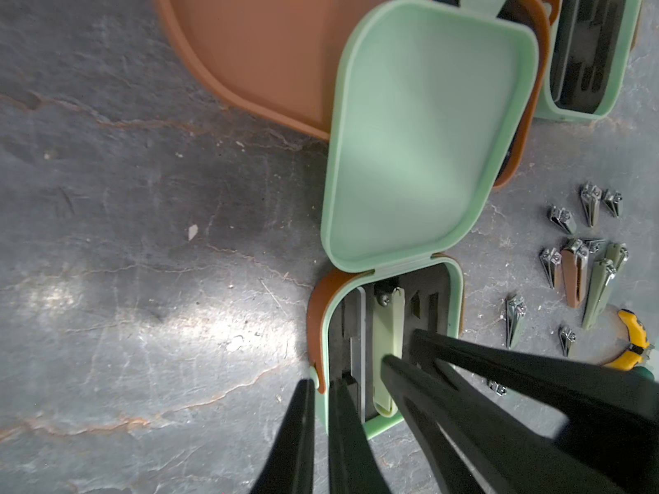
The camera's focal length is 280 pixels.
Estimate the depth separation of the point at (628,161) relative to the brown case at (263,56). (in centimetres) Answer: approx. 21.8 cm
From this vantage point, how far off is the point at (138,124) in centimetres? Answer: approx. 10.3 cm
Please tell me the depth of the point at (574,158) as seen from the camera. (in centimetres) Answer: approx. 25.6 cm
Is the point at (61,124) out past 5 cm from the camera? Answer: yes
Give me the depth of the point at (292,205). (in centimetres) Answer: approx. 14.0 cm
please estimate depth for the point at (268,350)
(in centimetres) Answer: approx. 15.4 cm
